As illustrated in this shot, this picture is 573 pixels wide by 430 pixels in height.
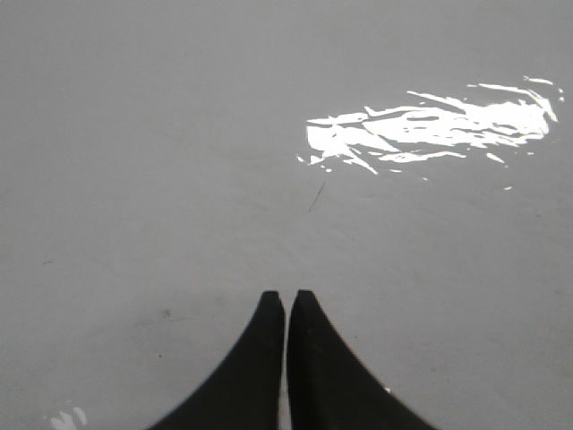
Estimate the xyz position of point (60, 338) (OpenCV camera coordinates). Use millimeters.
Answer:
(-104, 65, 204)

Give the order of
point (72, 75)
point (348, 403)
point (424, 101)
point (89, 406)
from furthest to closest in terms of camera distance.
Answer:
point (72, 75), point (424, 101), point (89, 406), point (348, 403)

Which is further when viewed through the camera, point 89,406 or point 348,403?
point 89,406

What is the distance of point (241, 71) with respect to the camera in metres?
0.247

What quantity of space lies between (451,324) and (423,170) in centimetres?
7.3

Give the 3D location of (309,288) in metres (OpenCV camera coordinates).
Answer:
(0.010, 0.042, 0.203)

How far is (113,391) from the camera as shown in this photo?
194 mm

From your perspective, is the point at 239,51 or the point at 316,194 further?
the point at 239,51

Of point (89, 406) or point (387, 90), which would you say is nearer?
point (89, 406)

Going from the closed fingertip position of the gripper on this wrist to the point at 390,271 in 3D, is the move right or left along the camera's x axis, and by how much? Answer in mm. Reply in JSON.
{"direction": "right", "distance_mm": 48}

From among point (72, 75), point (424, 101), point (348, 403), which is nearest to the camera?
point (348, 403)

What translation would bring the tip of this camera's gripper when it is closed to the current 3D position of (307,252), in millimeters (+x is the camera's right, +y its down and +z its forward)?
(10, -7, 92)

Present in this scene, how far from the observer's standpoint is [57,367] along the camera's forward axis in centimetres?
20.0

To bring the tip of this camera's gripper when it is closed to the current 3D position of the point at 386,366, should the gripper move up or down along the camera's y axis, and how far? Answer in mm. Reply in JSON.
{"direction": "down", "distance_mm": 39}

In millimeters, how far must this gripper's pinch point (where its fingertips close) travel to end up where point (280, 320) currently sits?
21

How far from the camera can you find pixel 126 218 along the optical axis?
22.1 cm

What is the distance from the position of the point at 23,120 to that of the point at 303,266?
17.5 cm

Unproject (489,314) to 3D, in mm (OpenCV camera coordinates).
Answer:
(88, 51, 193)

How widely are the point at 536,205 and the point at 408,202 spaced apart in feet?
0.192

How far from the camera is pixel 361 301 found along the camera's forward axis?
0.653 feet

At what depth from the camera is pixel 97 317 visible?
20.6 cm

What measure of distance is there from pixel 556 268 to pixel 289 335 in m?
0.154

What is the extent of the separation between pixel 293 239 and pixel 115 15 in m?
0.177

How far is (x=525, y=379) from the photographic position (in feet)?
0.600

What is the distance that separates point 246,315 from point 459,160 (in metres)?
0.128

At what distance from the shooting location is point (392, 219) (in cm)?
21.1

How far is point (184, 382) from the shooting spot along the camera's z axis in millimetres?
193
